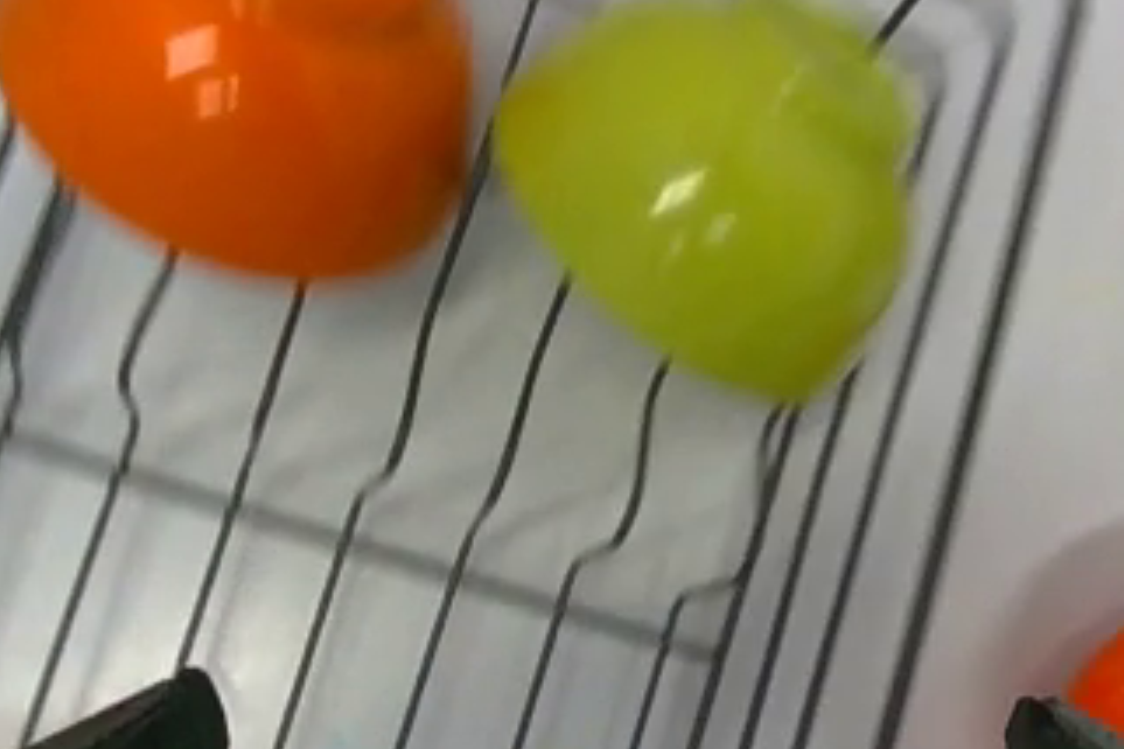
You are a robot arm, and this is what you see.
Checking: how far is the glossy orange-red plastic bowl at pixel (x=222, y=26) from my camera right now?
11.1 in
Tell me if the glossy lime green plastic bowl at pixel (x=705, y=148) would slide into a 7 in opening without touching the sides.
yep
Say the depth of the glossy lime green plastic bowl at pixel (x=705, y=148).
11.6 in
